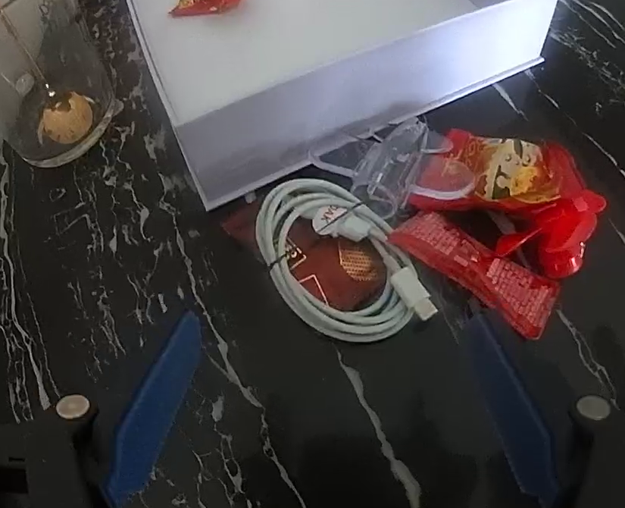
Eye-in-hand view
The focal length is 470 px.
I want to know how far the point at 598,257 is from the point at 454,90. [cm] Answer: 12.0
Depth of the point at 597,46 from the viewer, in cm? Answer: 25.8
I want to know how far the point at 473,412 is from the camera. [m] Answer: 0.173
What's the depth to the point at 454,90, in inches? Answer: 9.4
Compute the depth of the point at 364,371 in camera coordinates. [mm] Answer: 186
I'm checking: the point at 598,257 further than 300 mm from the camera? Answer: No.
